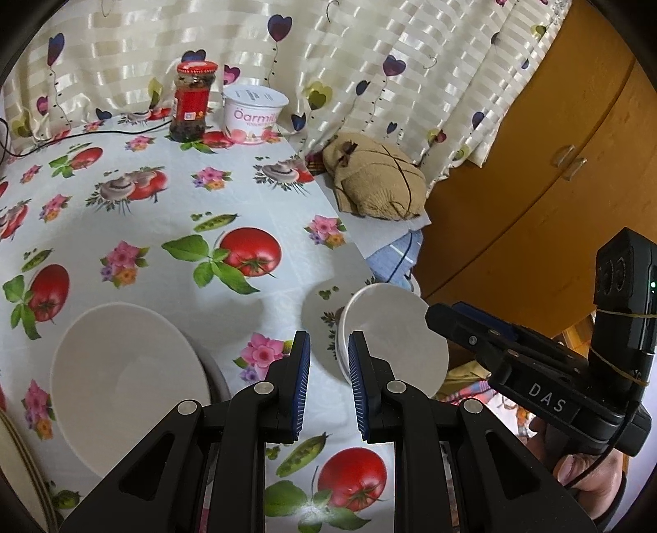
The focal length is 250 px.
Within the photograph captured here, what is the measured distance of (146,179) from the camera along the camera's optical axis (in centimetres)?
25.9

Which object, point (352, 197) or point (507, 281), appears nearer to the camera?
point (352, 197)

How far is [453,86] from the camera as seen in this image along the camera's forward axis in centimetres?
52.2

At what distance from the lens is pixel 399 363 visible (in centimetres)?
22.4

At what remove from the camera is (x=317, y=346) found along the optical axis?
234mm

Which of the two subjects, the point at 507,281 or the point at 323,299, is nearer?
the point at 323,299

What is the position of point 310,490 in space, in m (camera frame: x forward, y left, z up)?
(0.153, 0.014, -0.179)

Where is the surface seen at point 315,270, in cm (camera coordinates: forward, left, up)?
(28.3, 1.2, 0.5)

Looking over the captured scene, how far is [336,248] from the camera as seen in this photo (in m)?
0.312

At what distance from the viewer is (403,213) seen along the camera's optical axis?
0.579m

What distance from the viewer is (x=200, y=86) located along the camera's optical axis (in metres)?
0.257

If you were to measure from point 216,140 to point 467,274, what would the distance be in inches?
35.26

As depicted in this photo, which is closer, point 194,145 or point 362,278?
point 362,278

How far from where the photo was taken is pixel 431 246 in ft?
3.122

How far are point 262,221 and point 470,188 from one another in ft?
2.552

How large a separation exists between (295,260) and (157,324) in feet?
0.574

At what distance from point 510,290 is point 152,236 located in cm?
95.8
